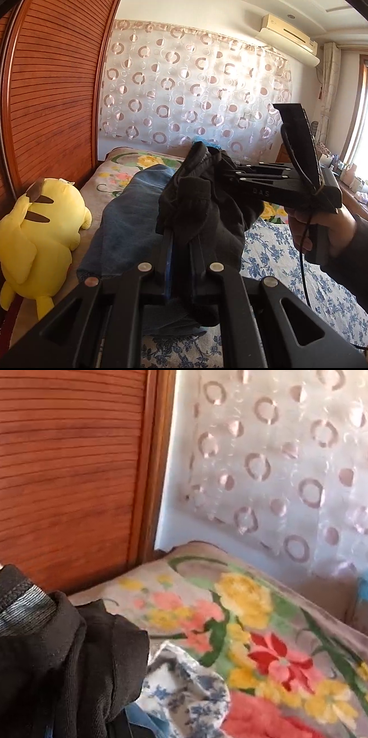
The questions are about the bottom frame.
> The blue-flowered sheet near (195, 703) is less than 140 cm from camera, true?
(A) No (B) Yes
B
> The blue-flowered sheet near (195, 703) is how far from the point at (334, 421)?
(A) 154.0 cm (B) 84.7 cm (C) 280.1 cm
A
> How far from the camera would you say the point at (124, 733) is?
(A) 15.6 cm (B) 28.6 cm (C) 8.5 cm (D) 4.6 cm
C
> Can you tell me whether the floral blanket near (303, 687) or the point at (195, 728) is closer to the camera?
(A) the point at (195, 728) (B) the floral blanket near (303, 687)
A
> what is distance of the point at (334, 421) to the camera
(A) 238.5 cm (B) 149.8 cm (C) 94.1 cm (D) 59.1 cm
B
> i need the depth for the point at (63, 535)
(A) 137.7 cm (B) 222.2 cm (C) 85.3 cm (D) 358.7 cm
C
